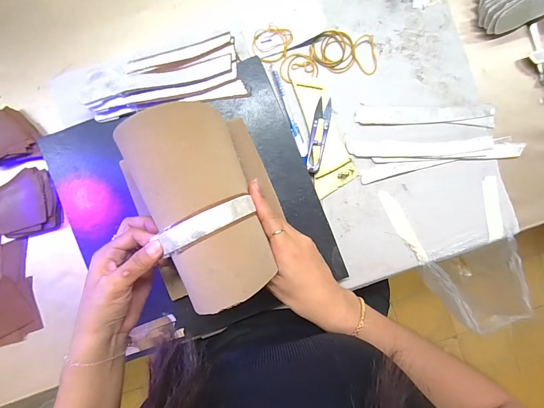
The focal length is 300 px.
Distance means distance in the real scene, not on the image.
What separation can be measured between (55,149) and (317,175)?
0.333m

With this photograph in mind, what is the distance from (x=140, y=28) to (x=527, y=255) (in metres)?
1.462

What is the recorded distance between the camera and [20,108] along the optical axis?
15.84 inches

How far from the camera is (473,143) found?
403mm

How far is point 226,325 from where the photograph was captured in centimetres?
39.8

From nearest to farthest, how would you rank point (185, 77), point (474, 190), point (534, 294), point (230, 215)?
1. point (230, 215)
2. point (185, 77)
3. point (474, 190)
4. point (534, 294)

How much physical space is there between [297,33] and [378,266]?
0.329 metres

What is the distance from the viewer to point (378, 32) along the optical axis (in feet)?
1.331

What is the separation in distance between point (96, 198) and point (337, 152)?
0.317 m

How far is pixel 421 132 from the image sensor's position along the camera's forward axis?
0.403 m

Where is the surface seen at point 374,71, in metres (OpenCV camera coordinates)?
(0.137, -0.177, 0.407)

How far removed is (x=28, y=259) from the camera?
407 mm

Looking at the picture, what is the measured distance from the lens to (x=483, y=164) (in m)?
0.407

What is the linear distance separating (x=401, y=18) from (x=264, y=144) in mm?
252

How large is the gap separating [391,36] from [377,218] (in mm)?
244

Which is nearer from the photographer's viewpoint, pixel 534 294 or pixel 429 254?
pixel 429 254

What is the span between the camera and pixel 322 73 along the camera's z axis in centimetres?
40.4

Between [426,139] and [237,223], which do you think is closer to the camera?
[237,223]

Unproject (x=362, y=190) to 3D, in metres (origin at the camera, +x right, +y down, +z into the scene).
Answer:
(0.121, -0.018, 0.409)

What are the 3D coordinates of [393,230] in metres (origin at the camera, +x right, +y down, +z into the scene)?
(0.163, 0.036, 0.407)

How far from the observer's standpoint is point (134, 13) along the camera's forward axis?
0.399 metres

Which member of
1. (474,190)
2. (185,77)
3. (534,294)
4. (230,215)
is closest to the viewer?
(230,215)

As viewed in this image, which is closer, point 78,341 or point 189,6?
point 78,341
